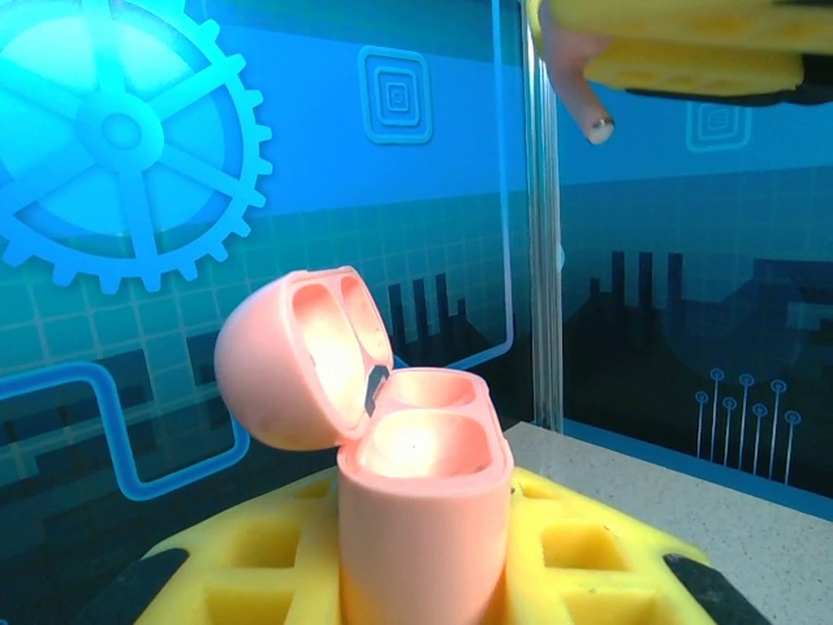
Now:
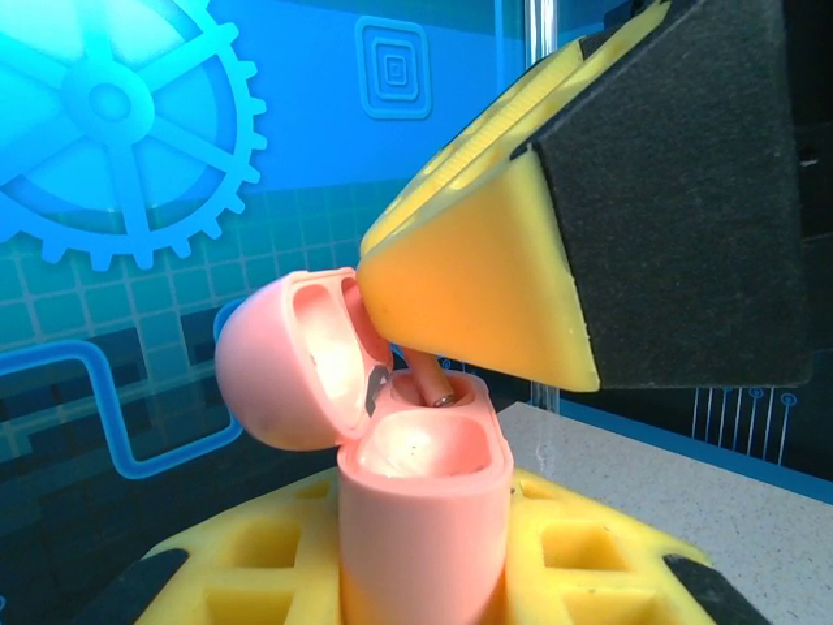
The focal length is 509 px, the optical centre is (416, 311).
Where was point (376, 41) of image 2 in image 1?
[379, 69]
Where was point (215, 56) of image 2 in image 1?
[223, 86]
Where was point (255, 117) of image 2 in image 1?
[261, 144]
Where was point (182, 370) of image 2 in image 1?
[188, 391]
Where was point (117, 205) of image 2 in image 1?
[126, 229]
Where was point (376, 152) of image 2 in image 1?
[379, 176]
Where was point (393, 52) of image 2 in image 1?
[395, 80]
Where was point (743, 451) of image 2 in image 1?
[749, 470]
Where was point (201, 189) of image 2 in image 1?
[208, 213]
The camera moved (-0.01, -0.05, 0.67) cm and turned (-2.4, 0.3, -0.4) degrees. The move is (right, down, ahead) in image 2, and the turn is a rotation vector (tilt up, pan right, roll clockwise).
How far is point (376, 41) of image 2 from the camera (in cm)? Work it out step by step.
Match in image 1: (379, 69)
Lens distortion: small
Corrected for the turn = (379, 69) rotated by (2.4, -0.3, 0.4) degrees = (377, 42)
Disparity in x = 377 − 376 = 1 px, too small to triangulate
Depth by eye ≈ 60.6 cm
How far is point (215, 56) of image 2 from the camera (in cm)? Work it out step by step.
Match in image 1: (223, 86)
Lens distortion: small
Corrected for the turn = (223, 86) rotated by (2.4, -0.3, 0.4) degrees = (218, 58)
Disparity in x = 218 − 215 = 3 px, too small to triangulate
Depth by eye ≈ 48.9 cm
